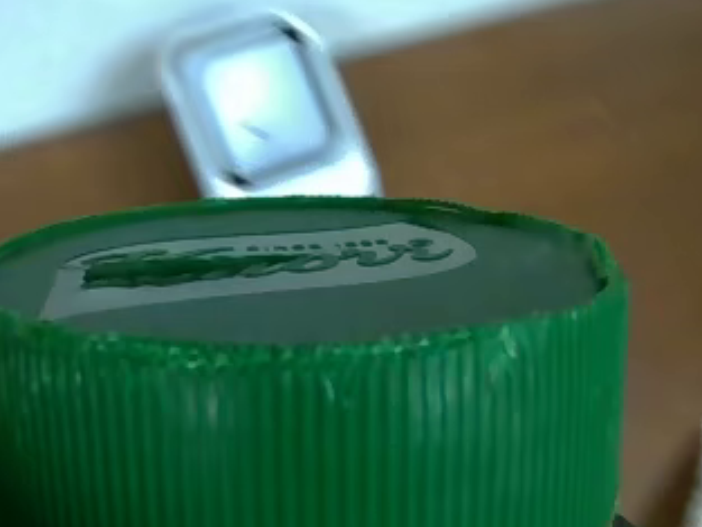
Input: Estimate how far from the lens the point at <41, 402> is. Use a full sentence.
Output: The point at <41, 402> sits 0.061 m from the camera.
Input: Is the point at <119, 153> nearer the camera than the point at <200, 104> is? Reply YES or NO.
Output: NO.
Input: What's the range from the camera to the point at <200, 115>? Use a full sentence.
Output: Looking through the camera, the point at <200, 115> is about 0.391 m away.
